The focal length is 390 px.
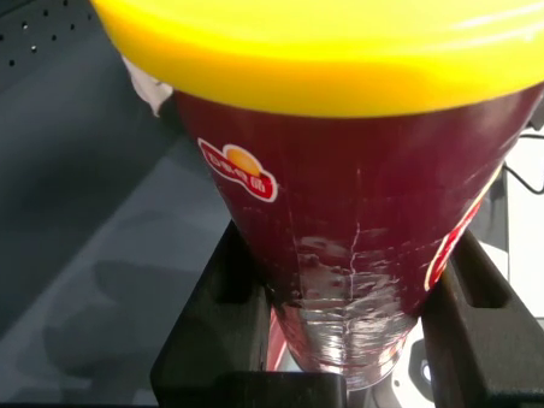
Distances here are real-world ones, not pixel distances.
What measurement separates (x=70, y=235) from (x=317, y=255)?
272mm

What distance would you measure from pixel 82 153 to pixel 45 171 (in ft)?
0.104

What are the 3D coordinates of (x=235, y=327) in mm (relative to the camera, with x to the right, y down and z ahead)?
(-7, 24, 75)

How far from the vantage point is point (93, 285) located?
27.3 centimetres

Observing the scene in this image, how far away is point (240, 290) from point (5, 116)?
0.351 meters

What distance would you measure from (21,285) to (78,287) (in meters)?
0.034

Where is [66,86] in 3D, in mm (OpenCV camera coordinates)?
(-193, -112, 386)

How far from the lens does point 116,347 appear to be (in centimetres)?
25.7

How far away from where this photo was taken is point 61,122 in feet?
1.170

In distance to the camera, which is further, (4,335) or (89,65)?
(89,65)

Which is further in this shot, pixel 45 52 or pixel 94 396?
pixel 45 52

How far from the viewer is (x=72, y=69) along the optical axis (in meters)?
0.396

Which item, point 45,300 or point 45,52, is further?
point 45,52

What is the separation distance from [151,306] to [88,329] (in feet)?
0.128

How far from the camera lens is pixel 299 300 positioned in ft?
0.265

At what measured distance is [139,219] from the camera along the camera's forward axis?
30.8 cm

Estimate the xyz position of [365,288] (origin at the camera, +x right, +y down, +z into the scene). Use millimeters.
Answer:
(17, 16, 71)

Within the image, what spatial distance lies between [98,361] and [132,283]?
5.3cm

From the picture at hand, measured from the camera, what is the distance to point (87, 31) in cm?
40.3

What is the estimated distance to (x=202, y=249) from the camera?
0.304 m

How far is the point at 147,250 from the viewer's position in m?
0.294
